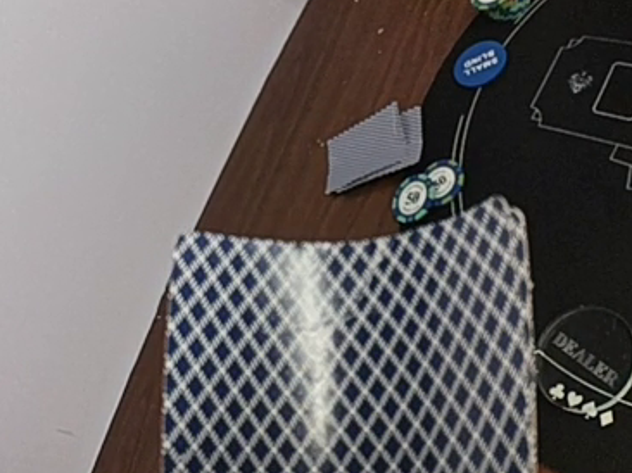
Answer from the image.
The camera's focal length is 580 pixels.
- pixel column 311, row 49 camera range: 64.3 cm
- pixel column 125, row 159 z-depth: 58.8 cm
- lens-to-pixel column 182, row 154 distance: 62.9 cm
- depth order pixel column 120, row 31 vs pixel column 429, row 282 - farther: pixel column 120, row 31
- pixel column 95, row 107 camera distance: 56.0 cm
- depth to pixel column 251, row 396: 8.4 cm
